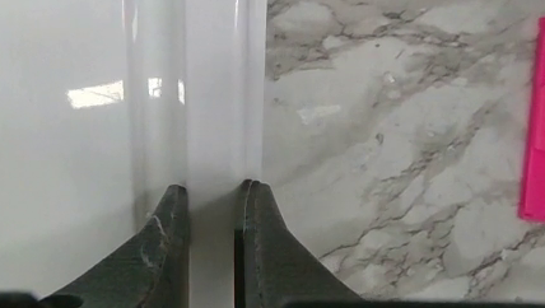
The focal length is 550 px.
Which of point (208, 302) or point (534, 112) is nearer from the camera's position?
point (208, 302)

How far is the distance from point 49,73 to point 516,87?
375 millimetres

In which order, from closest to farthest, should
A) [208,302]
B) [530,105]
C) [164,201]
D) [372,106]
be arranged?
[164,201]
[208,302]
[372,106]
[530,105]

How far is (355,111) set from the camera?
1.330ft

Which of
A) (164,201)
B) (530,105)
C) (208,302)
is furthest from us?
(530,105)

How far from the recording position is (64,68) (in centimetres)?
16.0

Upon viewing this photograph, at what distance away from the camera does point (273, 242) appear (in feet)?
0.332

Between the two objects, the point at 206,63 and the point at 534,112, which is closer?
the point at 206,63

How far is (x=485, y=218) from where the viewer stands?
0.427m

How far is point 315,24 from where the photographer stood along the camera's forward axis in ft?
1.308

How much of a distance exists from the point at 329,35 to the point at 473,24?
0.116 metres

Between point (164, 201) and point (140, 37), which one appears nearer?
point (164, 201)

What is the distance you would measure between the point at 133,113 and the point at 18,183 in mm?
42

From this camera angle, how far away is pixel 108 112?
162 millimetres

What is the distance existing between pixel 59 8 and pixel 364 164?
287 millimetres

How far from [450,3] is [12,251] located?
363 millimetres

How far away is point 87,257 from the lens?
0.566 feet

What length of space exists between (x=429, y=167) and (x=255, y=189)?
1.004 feet

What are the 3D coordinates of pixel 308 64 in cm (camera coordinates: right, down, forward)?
(2.6, -6.5, 39.8)

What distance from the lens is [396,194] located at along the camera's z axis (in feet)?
1.352

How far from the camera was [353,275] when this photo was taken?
1.329 ft

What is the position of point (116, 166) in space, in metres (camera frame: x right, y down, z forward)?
(-0.047, 0.004, 0.164)

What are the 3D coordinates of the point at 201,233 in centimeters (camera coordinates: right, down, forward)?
(-1.9, 2.1, 14.7)
